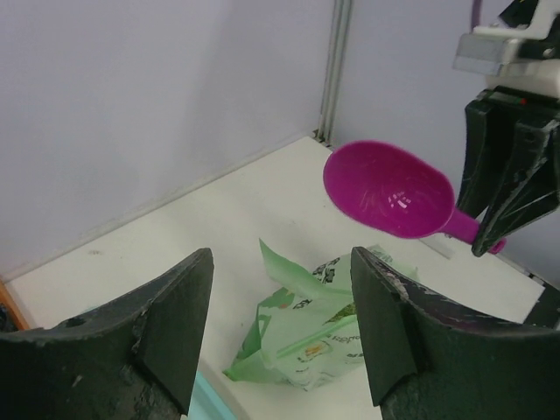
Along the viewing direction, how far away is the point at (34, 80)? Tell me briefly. The point at (34, 80) appears at a camera distance of 496 mm.
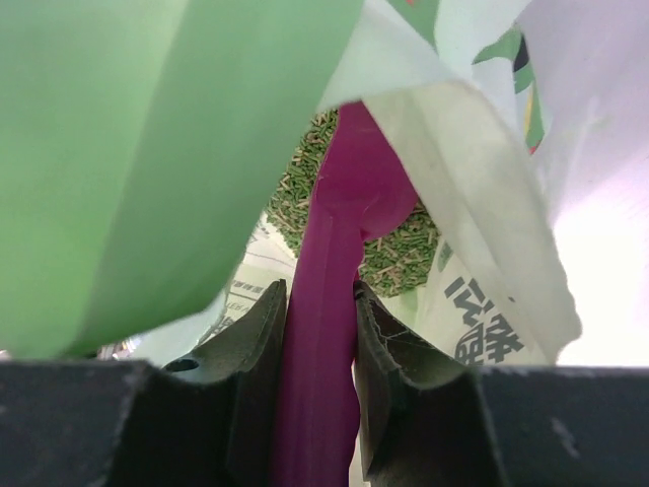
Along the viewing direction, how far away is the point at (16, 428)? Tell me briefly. The point at (16, 428) appears at a camera distance of 31 mm.
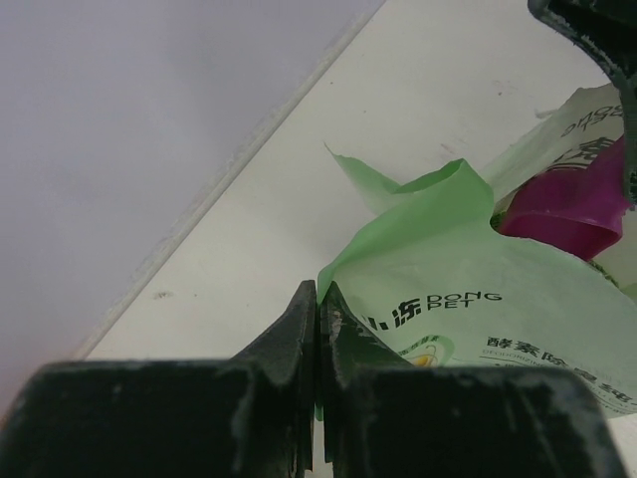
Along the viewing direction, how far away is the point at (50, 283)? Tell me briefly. The point at (50, 283) appears at a camera distance of 452 mm.
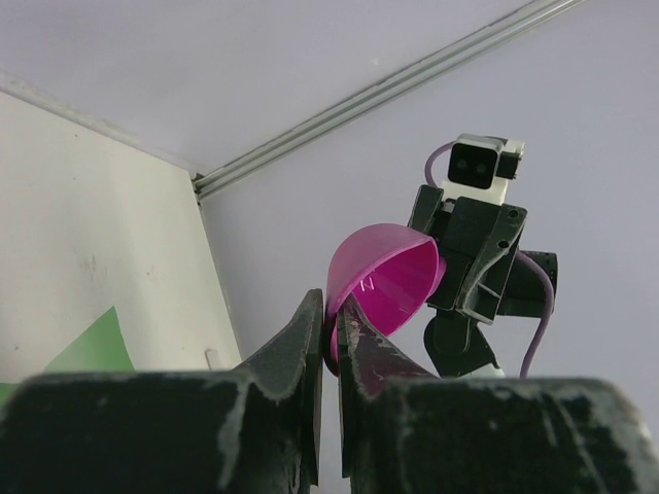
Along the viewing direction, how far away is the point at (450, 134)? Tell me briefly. The point at (450, 134) appears at a camera distance of 766 mm.
